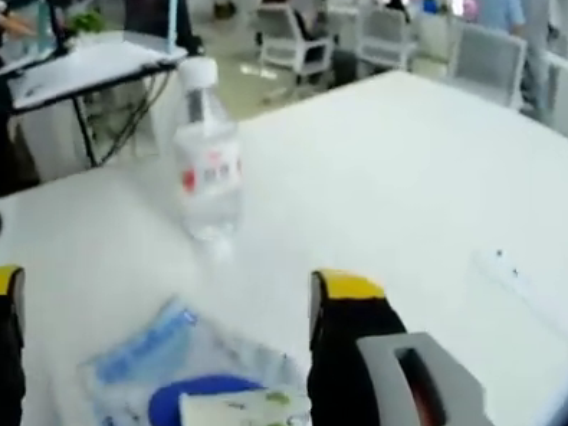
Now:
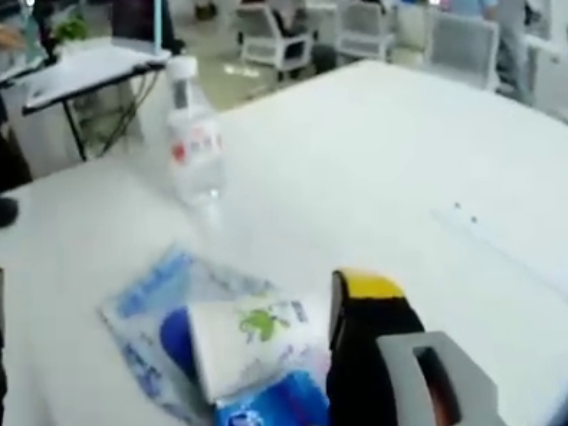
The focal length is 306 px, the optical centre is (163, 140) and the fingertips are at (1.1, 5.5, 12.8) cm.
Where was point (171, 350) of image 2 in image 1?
out of view
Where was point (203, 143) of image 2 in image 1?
[219, 171]
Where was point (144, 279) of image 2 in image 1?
[134, 340]
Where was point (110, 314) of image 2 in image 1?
[89, 378]
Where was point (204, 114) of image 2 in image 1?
[224, 134]
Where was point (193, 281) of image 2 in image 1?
[195, 346]
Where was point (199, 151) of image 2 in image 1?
[213, 182]
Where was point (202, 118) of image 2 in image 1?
[220, 139]
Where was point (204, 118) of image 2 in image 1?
[224, 140]
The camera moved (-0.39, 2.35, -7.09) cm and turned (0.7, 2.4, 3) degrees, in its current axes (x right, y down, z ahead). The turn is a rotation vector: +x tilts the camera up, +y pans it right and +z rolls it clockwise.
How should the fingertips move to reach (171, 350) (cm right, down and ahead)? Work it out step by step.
Match in image 1: out of view, so can't triangulate
Estimated depth ≈ 19.6 cm
Right of the camera ≈ 0.7 cm
Down from the camera ≈ 16.2 cm
From the fingertips = (right, down, depth) - fingertips = (0.7, 16.2, 19.6) - (1.1, 5.5, 12.8) = (-0.4, 10.7, 6.8) cm
Between the fingers? no
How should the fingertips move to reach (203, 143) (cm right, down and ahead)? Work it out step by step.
Match in image 1: (219, 171)
Lens distortion: small
Without the rotation = (219, 171) rotated by (-0.7, -2.4, -3) degrees = (208, 172)
Shift in y = 172 - 143 = 29 px
Pixels from centre = 172 - 140 = 32 px
Depth = (focal length × move down - pixels from centre × move ahead) / shift = (306 × 2.35 - 32 × (-7.09)) / 29 = (719.1 - (-226.88)) / 29 = 945.98 / 29 = 32.6 cm
Right of the camera = (x - centre x) × depth / focal length = (203 - 163) × 32.6 / 306 = 4.3 cm
Down from the camera = (y - centre y) × depth / focal length = (143 - 140) × 32.6 / 306 = 0.3 cm
From the fingertips = (right, down, depth) - fingertips = (4.3, 0.3, 32.6) - (1.1, 5.5, 12.8) = (3.2, -5.2, 19.8) cm
Between the fingers? no
